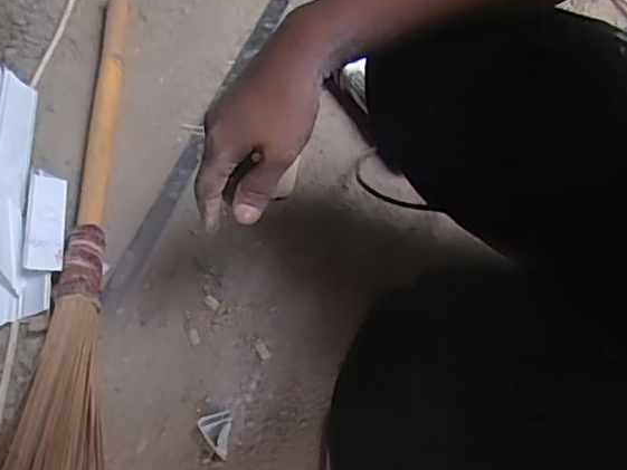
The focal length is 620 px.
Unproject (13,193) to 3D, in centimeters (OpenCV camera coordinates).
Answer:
(-37.3, -5.2, 77.4)

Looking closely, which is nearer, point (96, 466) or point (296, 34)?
point (296, 34)

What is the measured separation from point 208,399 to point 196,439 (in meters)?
0.046

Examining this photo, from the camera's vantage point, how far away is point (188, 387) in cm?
71.1

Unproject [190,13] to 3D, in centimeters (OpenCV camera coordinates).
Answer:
(-19.5, -35.2, 98.8)

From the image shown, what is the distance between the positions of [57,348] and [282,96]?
0.402 m

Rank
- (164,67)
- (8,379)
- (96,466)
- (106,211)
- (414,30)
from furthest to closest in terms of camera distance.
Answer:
(164,67), (106,211), (8,379), (96,466), (414,30)

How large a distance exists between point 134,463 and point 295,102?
44.8cm

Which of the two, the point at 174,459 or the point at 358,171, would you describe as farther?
the point at 358,171

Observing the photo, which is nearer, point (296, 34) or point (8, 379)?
point (296, 34)

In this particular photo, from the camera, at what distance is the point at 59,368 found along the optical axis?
65.5 cm

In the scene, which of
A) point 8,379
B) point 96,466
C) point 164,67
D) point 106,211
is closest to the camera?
point 96,466

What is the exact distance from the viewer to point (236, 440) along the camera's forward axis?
0.683m

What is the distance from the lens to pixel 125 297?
2.486 ft

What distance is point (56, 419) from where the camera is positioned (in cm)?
62.5

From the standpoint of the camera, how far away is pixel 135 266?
2.571 feet

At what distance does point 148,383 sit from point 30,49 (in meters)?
0.554

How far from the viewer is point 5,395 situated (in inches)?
27.21

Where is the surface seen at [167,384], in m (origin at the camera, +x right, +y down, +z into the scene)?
(-0.168, 0.172, 0.711)

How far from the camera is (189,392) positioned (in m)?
0.709

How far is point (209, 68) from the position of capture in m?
0.936

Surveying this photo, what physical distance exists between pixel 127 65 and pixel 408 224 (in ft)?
1.546

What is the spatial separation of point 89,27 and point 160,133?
23.7cm
